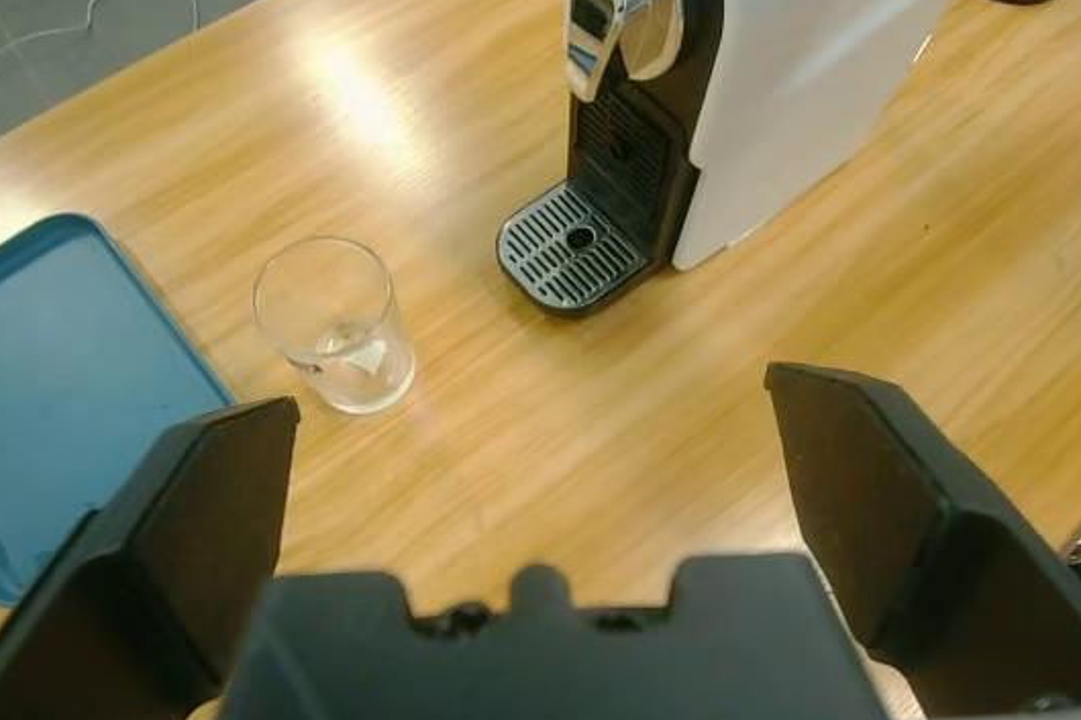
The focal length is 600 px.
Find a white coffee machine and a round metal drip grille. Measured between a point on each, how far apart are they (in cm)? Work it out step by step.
White coffee machine: pixel (741, 45), depth ~ 24.5 cm
Round metal drip grille: pixel (559, 249), depth ~ 38.7 cm
Gap in the image plane ~ 7.6 cm
Depth gap = 38.7 - 24.5 = 14.2 cm
Straight-line distance = sqrt(gap in the image plane**2 + depth gap**2) = sqrt(7.6**2 + 14.2**2) = 16.1 cm
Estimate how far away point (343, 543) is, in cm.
35.1
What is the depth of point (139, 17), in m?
1.518
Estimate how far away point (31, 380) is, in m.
0.386
